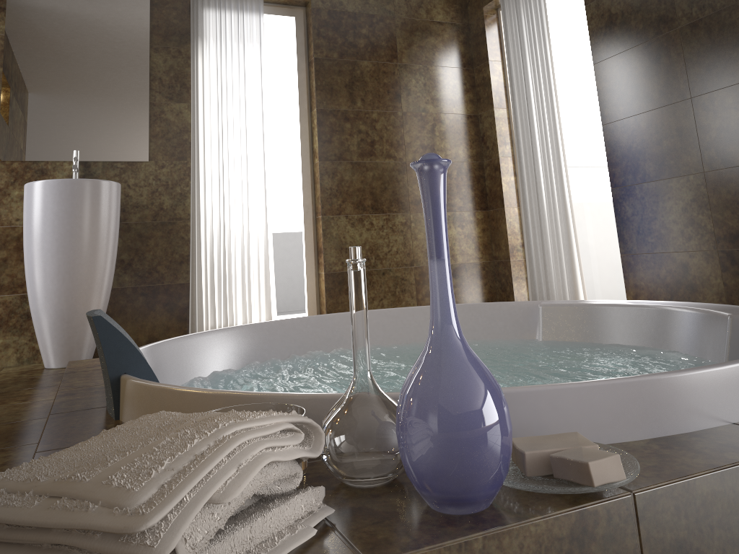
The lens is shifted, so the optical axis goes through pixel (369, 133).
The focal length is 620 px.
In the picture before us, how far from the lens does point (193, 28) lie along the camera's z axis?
12.8ft

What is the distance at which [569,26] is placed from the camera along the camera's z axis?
4.55 metres

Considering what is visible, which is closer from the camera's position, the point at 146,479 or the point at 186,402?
the point at 146,479

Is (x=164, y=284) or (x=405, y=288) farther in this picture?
(x=405, y=288)

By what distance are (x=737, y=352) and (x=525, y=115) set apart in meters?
2.52

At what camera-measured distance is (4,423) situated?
6.16 ft

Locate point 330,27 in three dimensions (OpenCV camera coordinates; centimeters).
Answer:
(-27, -73, 432)

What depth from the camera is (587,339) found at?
2219 millimetres

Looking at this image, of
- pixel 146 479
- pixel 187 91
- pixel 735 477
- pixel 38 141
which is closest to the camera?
pixel 146 479

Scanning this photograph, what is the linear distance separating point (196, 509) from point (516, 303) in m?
2.18

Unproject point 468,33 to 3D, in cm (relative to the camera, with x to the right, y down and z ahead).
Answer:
(75, -77, 477)

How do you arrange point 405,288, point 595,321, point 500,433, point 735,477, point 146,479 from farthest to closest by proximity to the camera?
point 405,288, point 595,321, point 735,477, point 500,433, point 146,479

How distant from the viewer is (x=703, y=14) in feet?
9.58

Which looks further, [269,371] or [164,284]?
[164,284]

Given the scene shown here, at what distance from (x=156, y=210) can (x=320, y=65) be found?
142 cm

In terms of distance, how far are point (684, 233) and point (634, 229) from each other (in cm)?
30

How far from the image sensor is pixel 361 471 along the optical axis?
30.3 inches

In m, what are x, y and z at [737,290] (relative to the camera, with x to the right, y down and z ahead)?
(1.61, 0.69, 2.74)

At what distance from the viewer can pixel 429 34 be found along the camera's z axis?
4631 millimetres

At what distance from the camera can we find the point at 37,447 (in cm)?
109

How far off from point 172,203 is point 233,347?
1.68m

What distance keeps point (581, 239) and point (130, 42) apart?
10.5 feet

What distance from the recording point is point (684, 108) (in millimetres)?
3003
